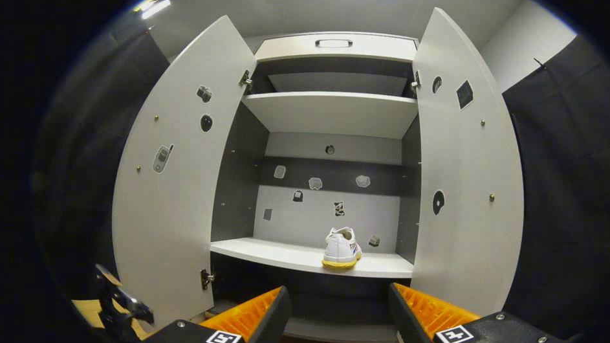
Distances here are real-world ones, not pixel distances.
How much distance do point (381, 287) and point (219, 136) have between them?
714 mm

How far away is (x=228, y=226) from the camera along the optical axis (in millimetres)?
565

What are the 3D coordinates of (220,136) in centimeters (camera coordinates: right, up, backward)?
(-21.0, 9.9, -47.3)

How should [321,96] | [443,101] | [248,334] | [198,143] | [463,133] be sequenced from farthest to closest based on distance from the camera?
[321,96]
[198,143]
[443,101]
[463,133]
[248,334]

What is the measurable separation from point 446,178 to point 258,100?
52.1cm

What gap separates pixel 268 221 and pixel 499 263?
70.0 cm

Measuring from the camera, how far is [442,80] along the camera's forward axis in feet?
0.920

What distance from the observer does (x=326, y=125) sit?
0.687 metres

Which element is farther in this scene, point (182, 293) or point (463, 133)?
point (182, 293)

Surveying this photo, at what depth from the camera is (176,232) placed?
0.333 metres

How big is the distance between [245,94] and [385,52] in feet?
1.412

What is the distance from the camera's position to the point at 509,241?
0.339ft

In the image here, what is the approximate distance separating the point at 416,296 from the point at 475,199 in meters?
0.160

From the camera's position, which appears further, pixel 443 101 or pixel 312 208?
pixel 312 208

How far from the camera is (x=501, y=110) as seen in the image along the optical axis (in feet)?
0.434

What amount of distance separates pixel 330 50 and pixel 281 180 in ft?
1.732

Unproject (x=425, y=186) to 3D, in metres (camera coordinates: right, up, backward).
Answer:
(0.236, -0.029, -0.354)

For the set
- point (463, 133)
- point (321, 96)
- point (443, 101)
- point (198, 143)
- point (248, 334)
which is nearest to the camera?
point (248, 334)

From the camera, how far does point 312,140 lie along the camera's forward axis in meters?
0.777

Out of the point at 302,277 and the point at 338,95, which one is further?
the point at 302,277

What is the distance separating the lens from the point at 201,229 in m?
0.414

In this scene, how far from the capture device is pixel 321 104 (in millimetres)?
546

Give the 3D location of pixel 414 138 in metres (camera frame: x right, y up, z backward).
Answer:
(0.307, 0.112, -0.520)
